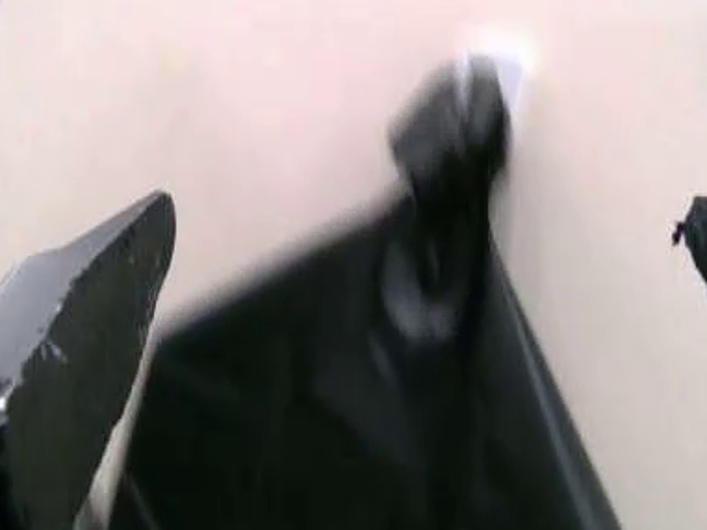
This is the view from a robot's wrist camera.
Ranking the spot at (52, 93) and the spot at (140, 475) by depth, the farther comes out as the spot at (52, 93).
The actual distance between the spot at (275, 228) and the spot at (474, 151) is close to 16.9 cm.
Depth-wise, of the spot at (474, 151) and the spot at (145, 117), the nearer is the spot at (474, 151).
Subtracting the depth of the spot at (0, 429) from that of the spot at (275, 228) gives 36.3 cm.
